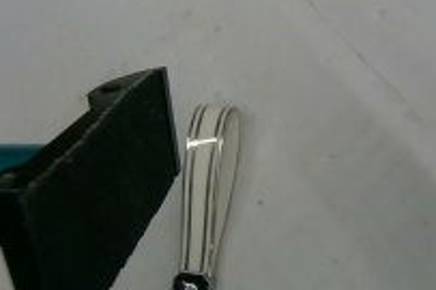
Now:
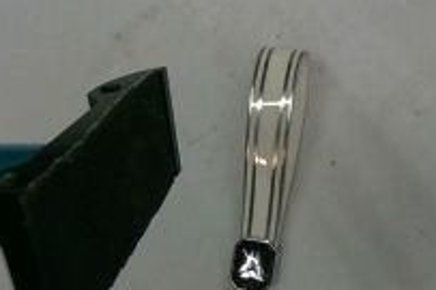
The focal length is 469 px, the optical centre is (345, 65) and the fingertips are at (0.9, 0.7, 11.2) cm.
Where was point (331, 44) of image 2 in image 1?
[261, 99]
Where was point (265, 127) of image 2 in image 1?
[199, 164]
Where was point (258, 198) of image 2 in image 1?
[194, 234]
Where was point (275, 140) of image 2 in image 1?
[208, 176]
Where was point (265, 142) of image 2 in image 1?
[198, 179]
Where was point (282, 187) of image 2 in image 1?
[214, 223]
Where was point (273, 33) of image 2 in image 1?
[212, 92]
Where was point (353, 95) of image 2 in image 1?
[279, 143]
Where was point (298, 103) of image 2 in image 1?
[228, 149]
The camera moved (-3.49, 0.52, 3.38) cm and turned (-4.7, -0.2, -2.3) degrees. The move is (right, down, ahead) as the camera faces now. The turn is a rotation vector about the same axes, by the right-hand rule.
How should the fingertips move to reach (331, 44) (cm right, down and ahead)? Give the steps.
Match in image 1: (261, 99)
Lens distortion: small
With the camera's turn undone = (261, 99) rotated by (4.7, 0.2, 2.3) degrees = (262, 57)
Disparity in x = 262 - 331 = -69 px
Pixels from centre = 262 - 345 = -83 px
Depth = (focal length * move right - pixels from centre * move ahead) / disparity = (469 * (-3.49) - (-83) * 3.38) / (-69) = (-1636.81 - (-280.54)) / (-69) = -1356.27 / (-69) = 19.7 cm
Right of the camera = (x - centre x) * depth / focal length = (331 - 345) * 19.7 / 469 = -0.6 cm
Down from the camera = (y - centre y) * depth / focal length = (44 - 65) * 19.7 / 469 = -0.9 cm
From the fingertips = (right, down, depth) - fingertips = (-0.6, -0.9, 19.7) - (0.9, 0.7, 11.2) = (-1.5, -1.6, 8.5) cm
Would closing now pinch that exact spot? no
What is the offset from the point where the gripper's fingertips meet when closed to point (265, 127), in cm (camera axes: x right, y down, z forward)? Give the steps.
Match in image 1: (199, 164)
Lens distortion: small
With the camera's turn undone = (199, 164) rotated by (4.7, 0.2, 2.3) degrees = (200, 119)
Disparity in x = 200 - 265 = -65 px
Pixels from centre = 200 - 345 = -145 px
Depth = (focal length * move right - pixels from centre * move ahead) / disparity = (469 * (-3.49) - (-145) * 3.38) / (-65) = (-1636.81 - (-490.1)) / (-65) = -1146.71 / (-65) = 17.6 cm
Right of the camera = (x - centre x) * depth / focal length = (265 - 345) * 17.6 / 469 = -3.0 cm
Down from the camera = (y - centre y) * depth / focal length = (127 - 65) * 17.6 / 469 = 2.3 cm
From the fingertips = (right, down, depth) - fingertips = (-3.0, 2.3, 17.6) - (0.9, 0.7, 11.2) = (-3.9, 1.6, 6.4) cm
Would closing now pinch that exact spot? no
